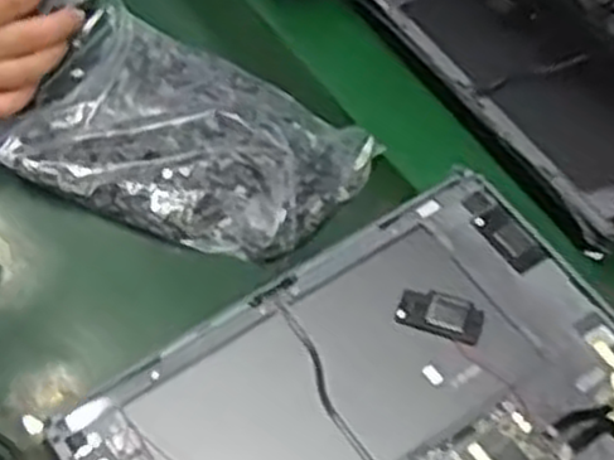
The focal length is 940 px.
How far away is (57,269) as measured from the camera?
87.6 centimetres

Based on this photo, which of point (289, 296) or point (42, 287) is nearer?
point (289, 296)

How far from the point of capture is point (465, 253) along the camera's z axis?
475 mm

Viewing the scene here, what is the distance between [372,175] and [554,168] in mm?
104

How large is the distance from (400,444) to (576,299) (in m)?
0.117

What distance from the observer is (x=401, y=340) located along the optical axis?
448 millimetres

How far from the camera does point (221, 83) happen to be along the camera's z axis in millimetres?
590

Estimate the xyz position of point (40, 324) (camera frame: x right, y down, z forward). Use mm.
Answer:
(-257, 91, 883)

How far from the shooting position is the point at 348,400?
1.407 feet

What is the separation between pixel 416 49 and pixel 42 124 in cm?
23.8

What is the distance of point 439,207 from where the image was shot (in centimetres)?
48.9

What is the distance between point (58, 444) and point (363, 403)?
0.458 feet

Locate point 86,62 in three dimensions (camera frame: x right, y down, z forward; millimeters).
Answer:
(-143, -108, 611)

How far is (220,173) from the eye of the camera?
558mm

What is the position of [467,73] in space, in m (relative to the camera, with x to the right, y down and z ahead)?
(0.097, -0.094, 0.610)

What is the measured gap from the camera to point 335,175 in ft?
1.839

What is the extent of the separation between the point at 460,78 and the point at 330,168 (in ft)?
0.357

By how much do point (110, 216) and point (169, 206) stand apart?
37 mm

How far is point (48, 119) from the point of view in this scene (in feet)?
1.881
